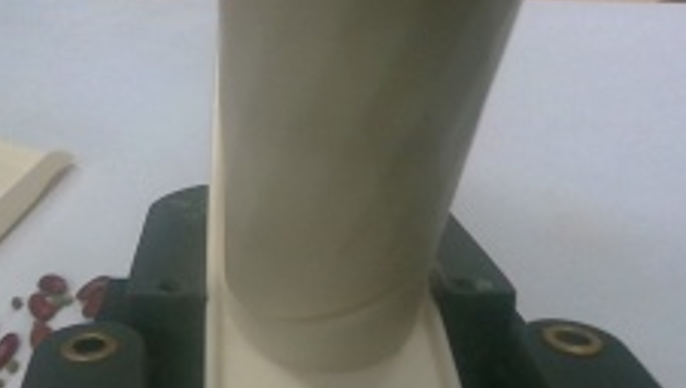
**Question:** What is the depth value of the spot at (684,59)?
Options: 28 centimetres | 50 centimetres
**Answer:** 28 centimetres

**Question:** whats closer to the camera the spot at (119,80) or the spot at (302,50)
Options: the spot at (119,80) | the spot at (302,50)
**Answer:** the spot at (302,50)

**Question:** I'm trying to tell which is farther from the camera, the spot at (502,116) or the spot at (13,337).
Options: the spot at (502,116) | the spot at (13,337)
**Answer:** the spot at (502,116)

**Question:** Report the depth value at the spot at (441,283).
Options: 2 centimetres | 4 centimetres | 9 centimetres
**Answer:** 9 centimetres

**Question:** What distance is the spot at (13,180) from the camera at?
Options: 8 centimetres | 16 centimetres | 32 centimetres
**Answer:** 32 centimetres

